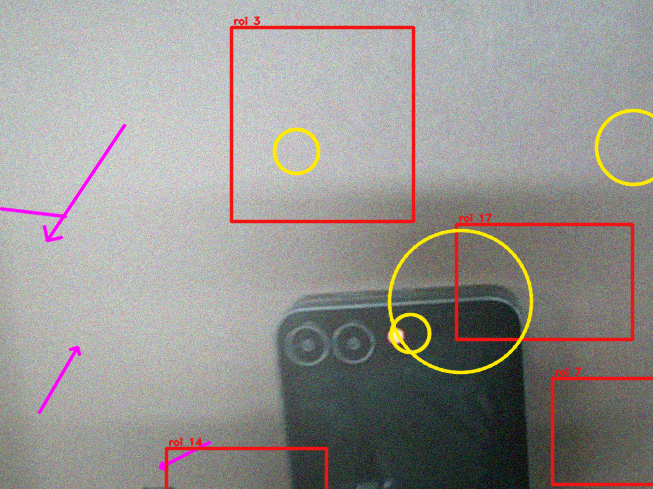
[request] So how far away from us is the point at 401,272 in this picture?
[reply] 21 centimeters.
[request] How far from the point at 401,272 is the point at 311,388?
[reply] 4 centimeters.
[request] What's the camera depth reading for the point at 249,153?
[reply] 21 centimeters.
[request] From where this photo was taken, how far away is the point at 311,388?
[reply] 20 centimeters.
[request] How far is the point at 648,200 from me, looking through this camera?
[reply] 19 centimeters.
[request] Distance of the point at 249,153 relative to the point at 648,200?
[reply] 11 centimeters.
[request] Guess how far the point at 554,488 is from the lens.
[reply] 21 centimeters.
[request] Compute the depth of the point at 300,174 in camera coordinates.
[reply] 20 centimeters.
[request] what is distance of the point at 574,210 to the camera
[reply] 19 centimeters.
